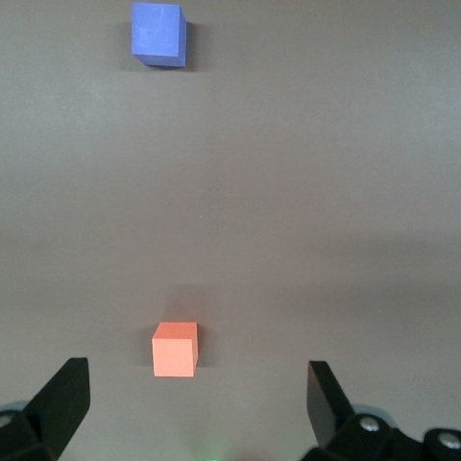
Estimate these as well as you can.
### Suppose a sheet of paper hides the photo's right half. Would most of the blue block at pixel (158, 23) be hidden?
no

### If the blue block at pixel (158, 23) were pushed a little toward the right edge of the frame, would it get farther from the centre?
no

### Looking from the bottom of the picture upward, is the orange block at pixel (176, 338) seen later than the blue block at pixel (158, 23)?
no

